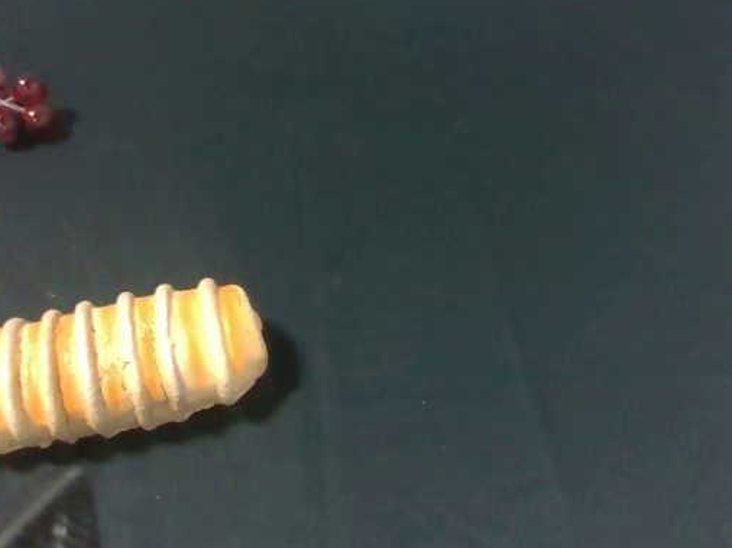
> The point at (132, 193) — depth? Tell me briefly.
Maybe 50.2 cm.
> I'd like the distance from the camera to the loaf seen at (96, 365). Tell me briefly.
Somewhere near 38.1 cm.
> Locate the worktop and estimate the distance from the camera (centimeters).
(544, 213), 48.1 cm
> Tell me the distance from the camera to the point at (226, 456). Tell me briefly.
Maybe 39.6 cm.
